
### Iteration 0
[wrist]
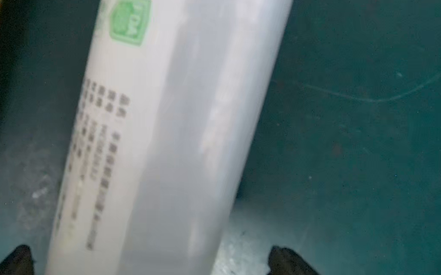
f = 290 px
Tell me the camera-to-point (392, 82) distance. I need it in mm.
118 millimeters
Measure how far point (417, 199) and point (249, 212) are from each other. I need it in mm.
64 millimeters
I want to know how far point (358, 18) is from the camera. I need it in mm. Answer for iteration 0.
109 millimeters

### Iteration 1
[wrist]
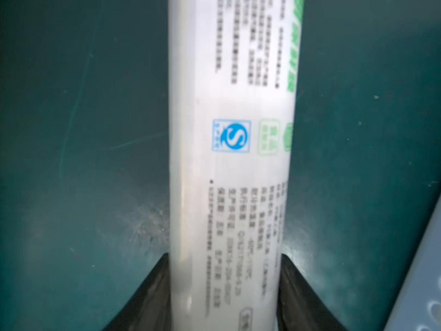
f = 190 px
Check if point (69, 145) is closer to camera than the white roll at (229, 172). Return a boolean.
False

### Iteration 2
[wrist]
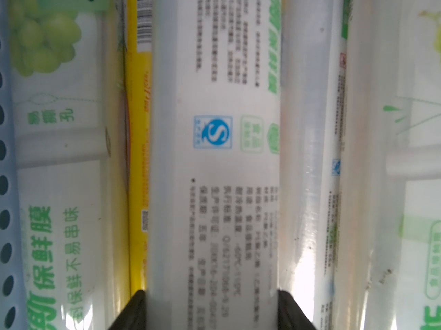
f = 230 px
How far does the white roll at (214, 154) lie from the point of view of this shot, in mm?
69 millimeters
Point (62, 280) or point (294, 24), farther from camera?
Point (294, 24)
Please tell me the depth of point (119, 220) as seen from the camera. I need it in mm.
112 millimeters
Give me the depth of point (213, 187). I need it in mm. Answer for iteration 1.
64 millimeters
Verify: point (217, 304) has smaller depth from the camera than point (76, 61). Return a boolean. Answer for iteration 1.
True
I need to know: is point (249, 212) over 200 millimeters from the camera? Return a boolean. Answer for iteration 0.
False
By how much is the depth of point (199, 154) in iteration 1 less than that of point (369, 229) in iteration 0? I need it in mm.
68 millimeters
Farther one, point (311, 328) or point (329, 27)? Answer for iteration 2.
Point (329, 27)
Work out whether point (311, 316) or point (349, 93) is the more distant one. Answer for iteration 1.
Point (349, 93)
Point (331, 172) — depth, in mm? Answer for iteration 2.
119 millimeters
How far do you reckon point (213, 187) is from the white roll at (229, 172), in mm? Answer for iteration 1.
8 millimeters
